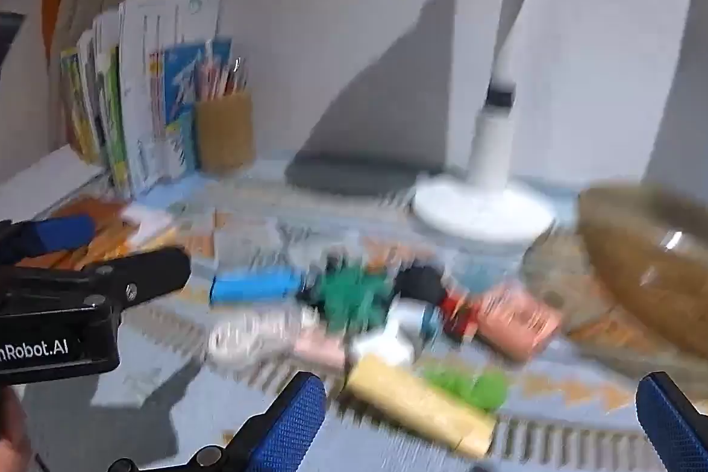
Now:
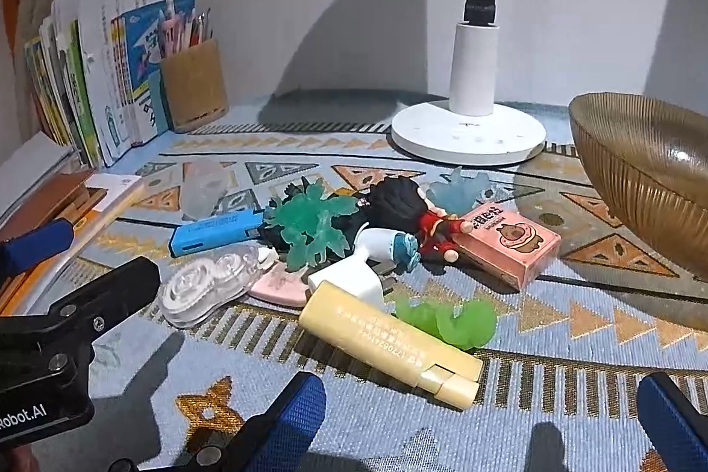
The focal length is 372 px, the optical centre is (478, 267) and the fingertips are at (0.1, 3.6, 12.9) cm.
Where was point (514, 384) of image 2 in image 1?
[520, 441]
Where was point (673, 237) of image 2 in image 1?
[662, 314]
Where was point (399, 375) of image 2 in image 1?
[424, 430]
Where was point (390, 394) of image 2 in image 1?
[416, 445]
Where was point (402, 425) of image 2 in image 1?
[426, 471]
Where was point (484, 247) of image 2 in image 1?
[498, 324]
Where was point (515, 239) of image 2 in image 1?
[524, 318]
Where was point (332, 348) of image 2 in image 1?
[367, 404]
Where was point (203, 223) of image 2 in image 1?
[242, 277]
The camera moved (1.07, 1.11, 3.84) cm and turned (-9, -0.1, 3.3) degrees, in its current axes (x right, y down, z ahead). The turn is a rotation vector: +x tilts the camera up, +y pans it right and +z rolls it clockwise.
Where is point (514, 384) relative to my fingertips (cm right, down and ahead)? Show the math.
Match in image 1: (520, 441)
Lens distortion: too large to triangulate
Depth ≈ 16.2 cm
Right of the camera ≈ 1.7 cm
Down from the camera ≈ 5.3 cm
Offset = (right, down, depth) − fingertips = (1.7, 5.3, 16.2) − (0.1, 3.6, 12.9) = (1.6, 1.7, 3.3) cm
Would the fingertips close on that exact spot? no
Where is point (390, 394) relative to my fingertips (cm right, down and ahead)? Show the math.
Match in image 1: (416, 445)
Lens distortion: significant, but it mostly cancels in the depth
Without the rotation = (416, 445) rotated by (9, 0.1, -3.3) degrees = (428, 381)
Shift in x = 428 − 390 = 38 px
Pixels from centre = 428 − 478 = -50 px
Depth = (focal length × move right − pixels from centre × move ahead) / shift = (372 × 1.07 − (-50) × 3.84) / 38 = (398.04 − (-192)) / 38 = 590.04 / 38 = 15.5 cm
Right of the camera ≈ -3.9 cm
Down from the camera ≈ 5.6 cm
Offset = (right, down, depth) − fingertips = (-3.9, 5.6, 15.5) − (0.1, 3.6, 12.9) = (-4.0, 2.0, 2.6) cm
Would the fingertips close on that exact spot? no
